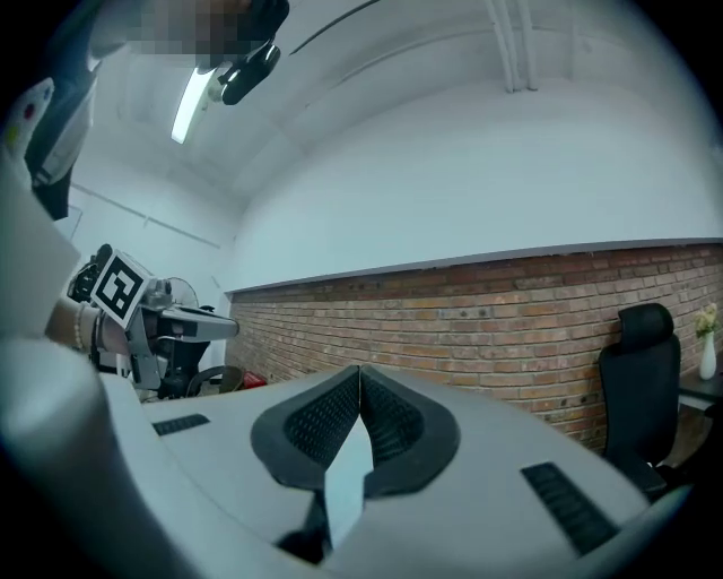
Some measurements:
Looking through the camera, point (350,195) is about 1.121 m away.
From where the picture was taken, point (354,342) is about 0.988 m away.
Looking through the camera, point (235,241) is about 2.492 m away.
